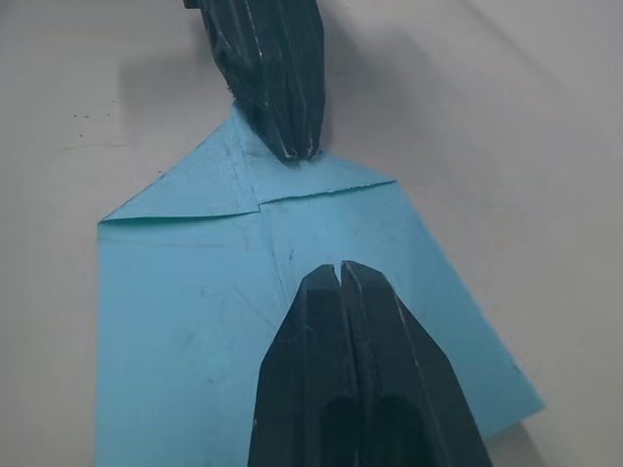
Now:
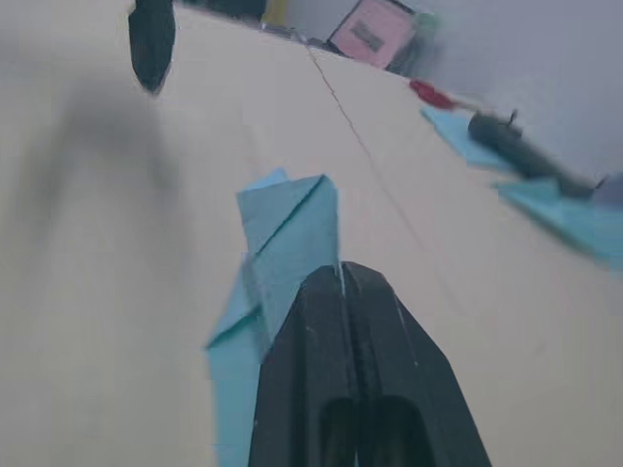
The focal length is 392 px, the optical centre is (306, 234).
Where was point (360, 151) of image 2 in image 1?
out of view
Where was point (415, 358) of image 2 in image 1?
on the gripper
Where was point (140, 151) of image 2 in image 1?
out of view
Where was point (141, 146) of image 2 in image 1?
out of view
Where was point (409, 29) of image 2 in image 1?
out of view
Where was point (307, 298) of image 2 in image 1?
on the gripper
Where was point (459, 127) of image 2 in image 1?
out of view
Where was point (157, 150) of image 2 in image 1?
out of view
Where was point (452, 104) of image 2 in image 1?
out of view
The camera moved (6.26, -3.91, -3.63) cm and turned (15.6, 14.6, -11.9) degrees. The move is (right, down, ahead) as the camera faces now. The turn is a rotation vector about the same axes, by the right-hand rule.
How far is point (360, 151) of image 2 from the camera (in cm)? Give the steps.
Same point in image 1: out of view, so can't triangulate
Depth ≈ 41.7 cm
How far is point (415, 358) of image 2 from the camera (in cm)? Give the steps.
Same point in image 1: it moves with the camera, so can't triangulate
Depth ≈ 6.3 cm
